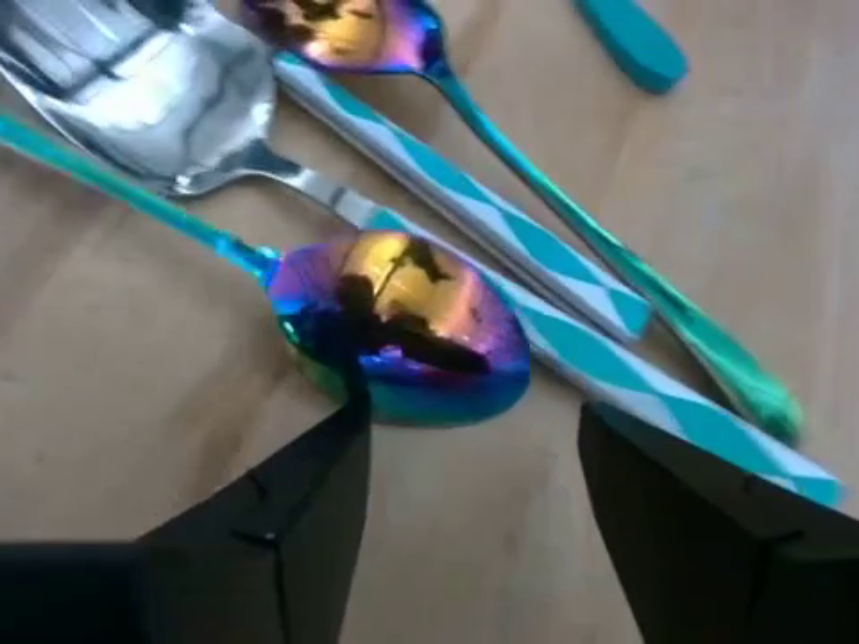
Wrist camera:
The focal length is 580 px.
<question>After a horizontal flip of this frame, like a selfie preview, where would the silver spoon at pixel <147, 90> appear: right or left?</question>
<answer>right</answer>
<question>Between the silver spoon at pixel <147, 90> and the image centre, which has the larger pixel x-coordinate, the centre or the object?</question>
<answer>the centre</answer>
